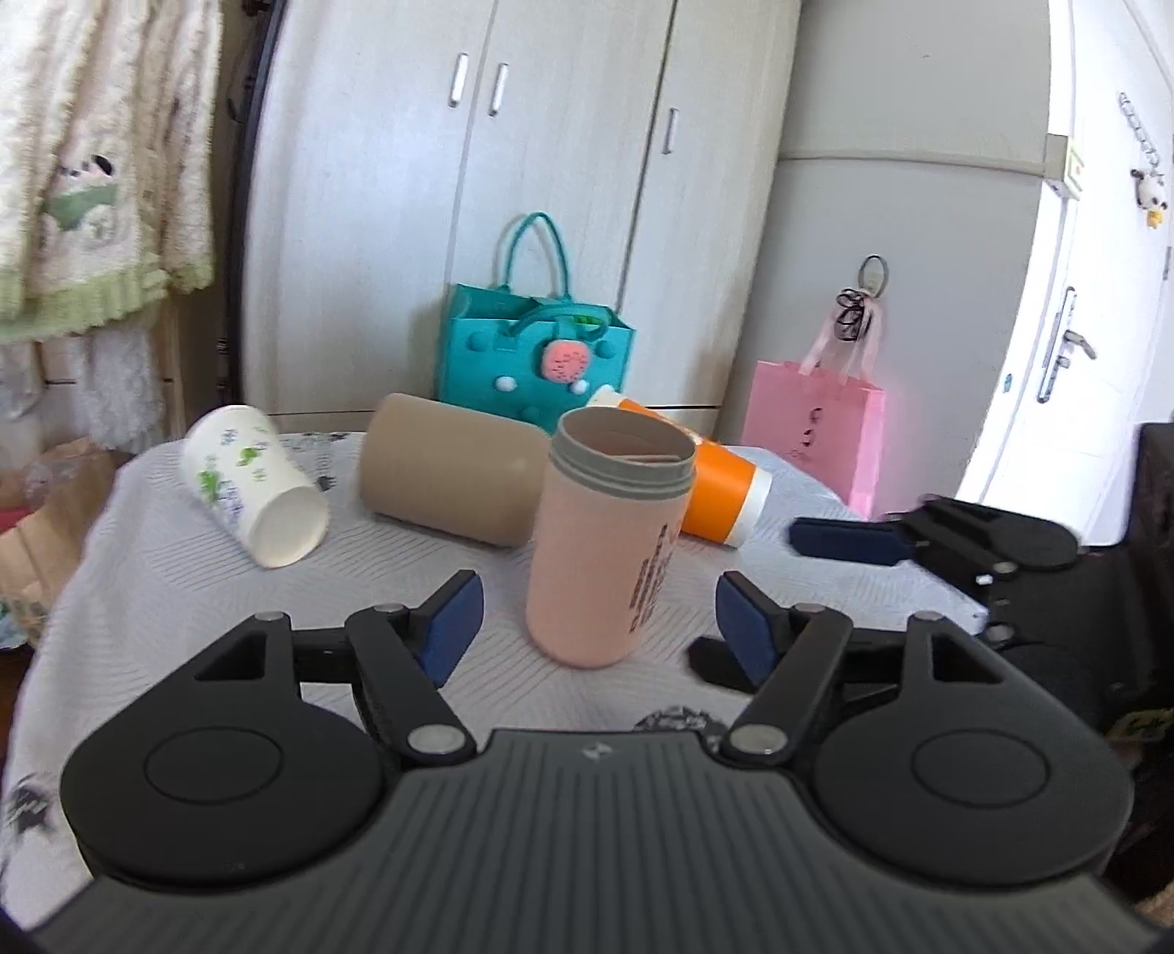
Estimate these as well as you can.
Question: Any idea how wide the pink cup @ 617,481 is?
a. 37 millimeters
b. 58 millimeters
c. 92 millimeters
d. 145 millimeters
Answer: b. 58 millimeters

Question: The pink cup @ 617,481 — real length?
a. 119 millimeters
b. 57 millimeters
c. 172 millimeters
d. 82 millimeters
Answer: a. 119 millimeters

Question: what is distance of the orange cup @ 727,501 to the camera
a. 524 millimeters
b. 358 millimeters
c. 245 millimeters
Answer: b. 358 millimeters

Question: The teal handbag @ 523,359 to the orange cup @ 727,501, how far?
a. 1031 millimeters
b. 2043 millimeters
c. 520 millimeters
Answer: c. 520 millimeters

